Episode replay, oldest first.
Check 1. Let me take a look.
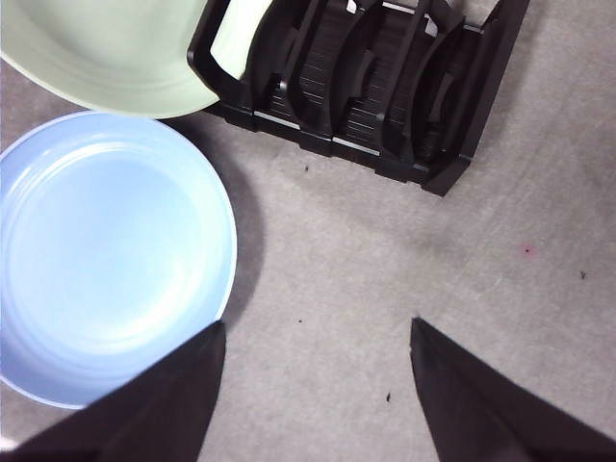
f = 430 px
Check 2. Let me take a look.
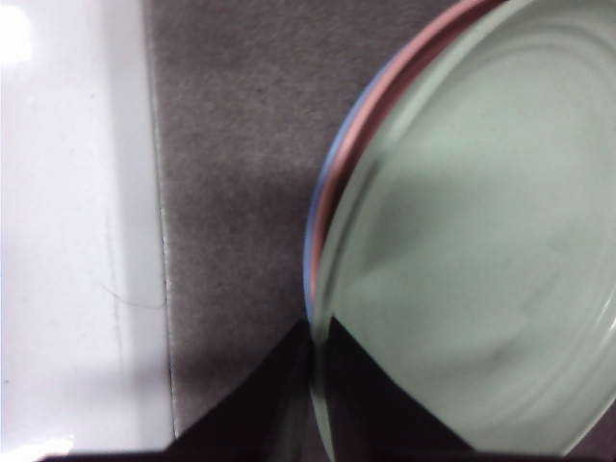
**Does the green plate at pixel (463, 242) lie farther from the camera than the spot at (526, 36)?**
Yep

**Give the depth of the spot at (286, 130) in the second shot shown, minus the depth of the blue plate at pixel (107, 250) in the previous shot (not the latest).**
-14.4 centimetres

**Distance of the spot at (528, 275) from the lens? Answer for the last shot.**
Approx. 18.8 centimetres

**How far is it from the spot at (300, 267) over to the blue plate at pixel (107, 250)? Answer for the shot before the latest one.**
Approx. 13.8 centimetres

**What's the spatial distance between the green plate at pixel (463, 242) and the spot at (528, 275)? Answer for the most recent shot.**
Approx. 4.0 centimetres

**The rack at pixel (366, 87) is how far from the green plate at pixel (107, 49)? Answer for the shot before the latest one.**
Approx. 17.0 centimetres

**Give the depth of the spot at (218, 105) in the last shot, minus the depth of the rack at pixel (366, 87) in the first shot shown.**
-14.7 centimetres

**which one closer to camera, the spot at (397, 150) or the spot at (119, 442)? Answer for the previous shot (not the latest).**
The spot at (119, 442)

